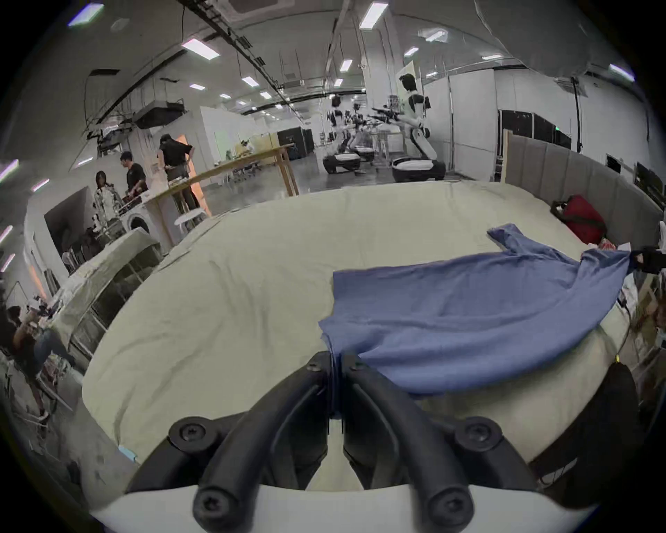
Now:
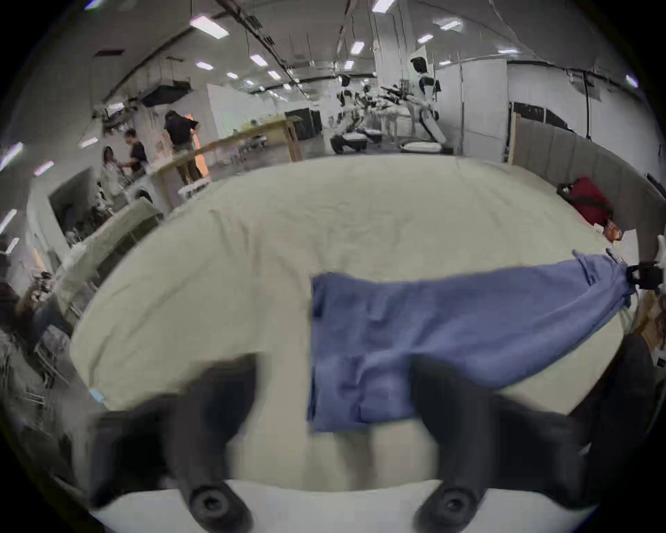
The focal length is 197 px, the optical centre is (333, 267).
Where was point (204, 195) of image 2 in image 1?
[202, 237]
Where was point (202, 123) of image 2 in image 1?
[196, 145]
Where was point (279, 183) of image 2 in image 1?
[274, 226]
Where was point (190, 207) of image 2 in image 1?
[188, 247]
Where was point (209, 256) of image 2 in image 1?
[215, 320]
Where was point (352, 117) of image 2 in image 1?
[344, 136]
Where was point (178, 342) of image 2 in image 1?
[201, 409]
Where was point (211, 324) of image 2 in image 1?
[229, 396]
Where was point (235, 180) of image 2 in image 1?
[231, 217]
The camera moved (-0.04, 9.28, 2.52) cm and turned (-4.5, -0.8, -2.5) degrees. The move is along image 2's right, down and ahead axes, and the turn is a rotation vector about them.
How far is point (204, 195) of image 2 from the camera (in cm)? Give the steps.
In image 1: (202, 237)
Lens distortion: too large to triangulate
Depth by eye ≈ 79.1 cm
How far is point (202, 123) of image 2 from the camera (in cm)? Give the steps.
In image 1: (196, 145)
Lens distortion: too large to triangulate
Depth by eye ≈ 431.4 cm
